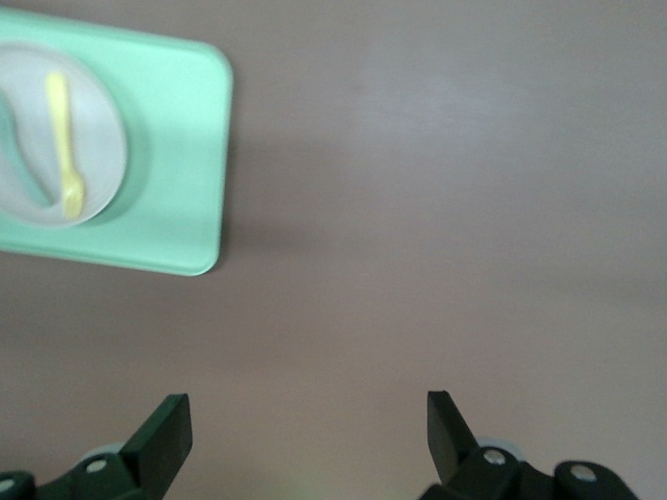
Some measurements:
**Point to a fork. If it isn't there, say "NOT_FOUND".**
[65, 156]

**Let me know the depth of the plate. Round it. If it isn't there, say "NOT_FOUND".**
approx. 18 inches

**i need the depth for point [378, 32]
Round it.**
approx. 17 inches

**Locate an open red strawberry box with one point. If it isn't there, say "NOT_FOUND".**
NOT_FOUND

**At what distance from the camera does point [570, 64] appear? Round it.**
approx. 17 inches

